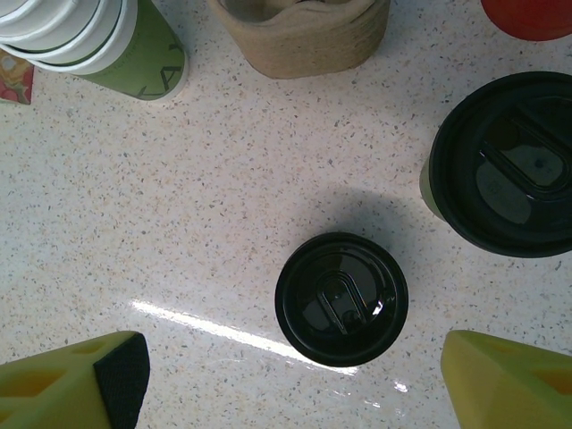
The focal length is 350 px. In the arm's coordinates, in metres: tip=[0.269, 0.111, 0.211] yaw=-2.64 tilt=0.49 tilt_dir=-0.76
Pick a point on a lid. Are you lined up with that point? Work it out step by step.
Lid: at (342, 301)
Spot straight below the gripper: (327, 267)
Offset right in the image ≈ 0.010 m
Offset up in the image ≈ -0.025 m
Image right, in the arm's axes = (cos(yaw), sin(yaw)) = (cos(-2.64), sin(-2.64)) = (-0.877, -0.481)
Image up, in the arm's axes = (-sin(yaw), cos(yaw)) = (0.481, -0.877)
Move = offset right × image right + offset up × image up = 0.010 × (-0.877, -0.481) + (-0.025) × (0.481, -0.877) = (-0.021, 0.017) m
Goal = tip + move = (0.269, 0.111) + (-0.021, 0.017) = (0.248, 0.128) m
Distance to move = √((-0.021)² + 0.017²) = 0.027 m
Lined up (within 0.02 m)? 0.027 ≥ 0.02, so no
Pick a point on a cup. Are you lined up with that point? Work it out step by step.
Cup: at (92, 37)
Spot straight below the gripper: (327, 267)
Offset right in the image ≈ -0.125 m
Offset up in the image ≈ 0.137 m
Image right, in the arm's axes = (cos(yaw), sin(yaw)) = (cos(-2.64), sin(-2.64)) = (-0.877, -0.481)
Image up, in the arm's axes = (-sin(yaw), cos(yaw)) = (0.481, -0.877)
Move = offset right × image right + offset up × image up = -0.125 × (-0.877, -0.481) + 0.137 × (0.481, -0.877) = (0.176, -0.060) m
Goal = tip + move = (0.269, 0.111) + (0.176, -0.060) = (0.445, 0.051) m
Distance to move = √(0.176² + (-0.060)²) = 0.186 m
Lined up (within 0.02 m)? 0.186 ≥ 0.02, so no
